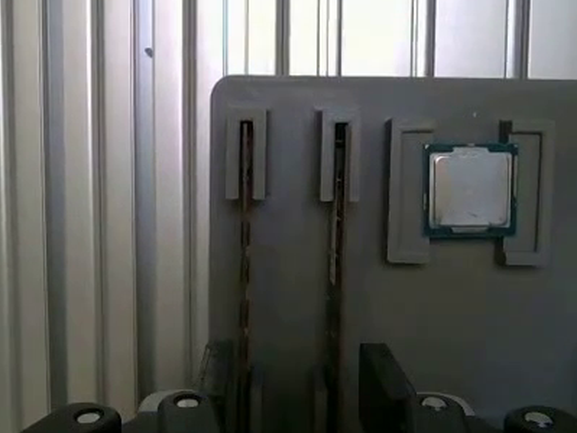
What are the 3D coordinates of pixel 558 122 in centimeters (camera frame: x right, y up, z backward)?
(11.1, 3.9, -23.8)

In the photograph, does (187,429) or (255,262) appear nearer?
(187,429)

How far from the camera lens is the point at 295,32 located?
237 millimetres

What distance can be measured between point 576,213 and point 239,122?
0.144 metres

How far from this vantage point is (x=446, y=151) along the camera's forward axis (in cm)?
22.8

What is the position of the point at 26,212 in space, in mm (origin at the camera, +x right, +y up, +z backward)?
(-115, 2, -244)

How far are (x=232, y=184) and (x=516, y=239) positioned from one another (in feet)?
0.382

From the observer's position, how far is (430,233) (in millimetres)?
233

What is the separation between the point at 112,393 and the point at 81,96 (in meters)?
0.132

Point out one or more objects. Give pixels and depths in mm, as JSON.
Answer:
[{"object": "grey holder", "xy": [291, 138], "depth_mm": 236}, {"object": "ram", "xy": [337, 248], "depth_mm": 238}, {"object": "worktop", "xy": [10, 191], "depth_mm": 243}]

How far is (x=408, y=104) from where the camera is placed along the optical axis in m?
0.235

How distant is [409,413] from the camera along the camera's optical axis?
0.111 metres

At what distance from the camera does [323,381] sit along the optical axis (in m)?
0.244

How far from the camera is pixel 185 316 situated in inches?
9.91

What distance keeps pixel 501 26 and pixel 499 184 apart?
67mm

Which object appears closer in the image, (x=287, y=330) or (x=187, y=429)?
(x=187, y=429)

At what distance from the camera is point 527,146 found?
23.0cm

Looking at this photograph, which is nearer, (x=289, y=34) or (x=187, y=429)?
(x=187, y=429)
